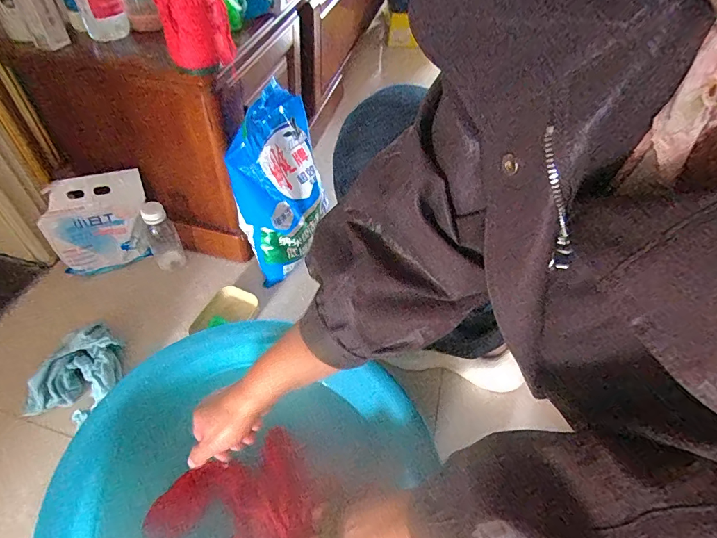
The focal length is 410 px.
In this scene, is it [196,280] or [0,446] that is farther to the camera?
[196,280]

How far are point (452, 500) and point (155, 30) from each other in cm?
76.9

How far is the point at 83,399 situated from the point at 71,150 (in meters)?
0.482

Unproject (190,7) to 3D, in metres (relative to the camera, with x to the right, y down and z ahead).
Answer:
(-0.209, -0.321, 0.479)

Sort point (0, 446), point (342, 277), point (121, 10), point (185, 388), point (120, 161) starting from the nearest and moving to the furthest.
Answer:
point (342, 277), point (185, 388), point (0, 446), point (121, 10), point (120, 161)

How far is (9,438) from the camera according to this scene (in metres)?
0.570

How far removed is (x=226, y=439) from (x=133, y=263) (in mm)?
547

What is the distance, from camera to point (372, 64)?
1730mm

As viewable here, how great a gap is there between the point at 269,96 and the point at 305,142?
4.24 inches

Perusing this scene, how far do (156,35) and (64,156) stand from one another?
318 mm

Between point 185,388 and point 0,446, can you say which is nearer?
point 185,388

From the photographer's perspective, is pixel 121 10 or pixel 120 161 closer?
pixel 121 10

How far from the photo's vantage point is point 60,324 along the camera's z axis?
2.324 ft

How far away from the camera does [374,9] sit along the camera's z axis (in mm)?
1550

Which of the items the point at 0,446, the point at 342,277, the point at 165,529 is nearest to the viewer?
the point at 342,277

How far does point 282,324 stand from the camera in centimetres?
55.0

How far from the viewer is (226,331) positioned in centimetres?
52.8

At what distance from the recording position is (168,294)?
2.561 feet

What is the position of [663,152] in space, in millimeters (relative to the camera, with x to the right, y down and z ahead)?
(133, -51, 194)

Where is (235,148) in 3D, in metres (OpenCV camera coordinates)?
(-0.191, -0.186, 0.608)

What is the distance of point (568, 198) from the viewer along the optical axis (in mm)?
213

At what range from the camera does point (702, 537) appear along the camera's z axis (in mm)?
175

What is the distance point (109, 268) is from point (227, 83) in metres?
0.456
